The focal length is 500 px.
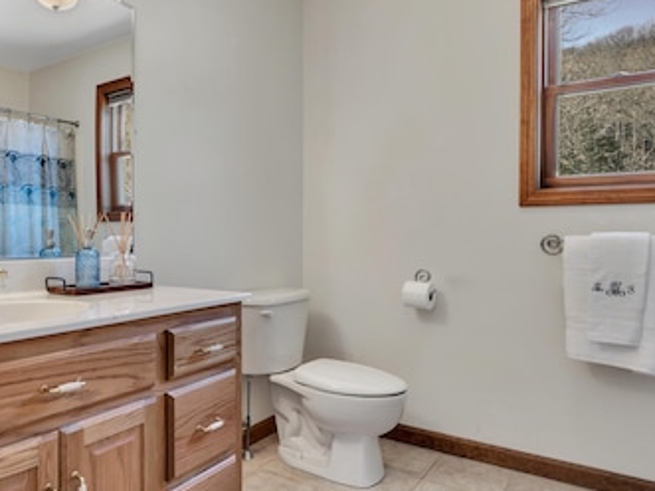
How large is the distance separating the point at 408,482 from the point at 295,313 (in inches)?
32.9

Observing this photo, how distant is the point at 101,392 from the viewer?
108 centimetres

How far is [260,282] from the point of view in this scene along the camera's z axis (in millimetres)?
2401

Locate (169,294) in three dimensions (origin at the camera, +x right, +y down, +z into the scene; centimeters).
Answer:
(-50, 15, 152)

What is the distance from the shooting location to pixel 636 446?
2097 millimetres

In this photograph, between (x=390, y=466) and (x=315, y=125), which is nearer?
(x=390, y=466)

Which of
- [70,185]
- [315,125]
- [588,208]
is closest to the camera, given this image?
[70,185]

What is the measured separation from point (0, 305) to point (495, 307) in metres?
1.92

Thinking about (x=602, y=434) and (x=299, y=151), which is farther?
(x=299, y=151)

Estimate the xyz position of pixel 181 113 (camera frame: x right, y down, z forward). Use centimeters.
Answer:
(-60, -53, 194)

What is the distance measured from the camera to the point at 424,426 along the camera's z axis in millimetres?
2483

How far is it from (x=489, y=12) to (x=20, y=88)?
193cm

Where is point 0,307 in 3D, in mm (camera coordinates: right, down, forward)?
(-881, 167, 1254)

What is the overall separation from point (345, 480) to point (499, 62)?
74.5 inches

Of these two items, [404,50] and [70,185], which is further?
[404,50]

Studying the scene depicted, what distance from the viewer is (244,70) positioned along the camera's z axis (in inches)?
90.3

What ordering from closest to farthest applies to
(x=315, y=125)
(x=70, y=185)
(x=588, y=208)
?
(x=70, y=185), (x=588, y=208), (x=315, y=125)

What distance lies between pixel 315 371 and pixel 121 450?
111 centimetres

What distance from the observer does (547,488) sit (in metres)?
2.17

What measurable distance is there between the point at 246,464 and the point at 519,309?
137 cm

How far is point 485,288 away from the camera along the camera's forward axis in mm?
2327

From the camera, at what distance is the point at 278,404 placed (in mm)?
2331

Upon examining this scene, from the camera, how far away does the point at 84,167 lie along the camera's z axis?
1587mm
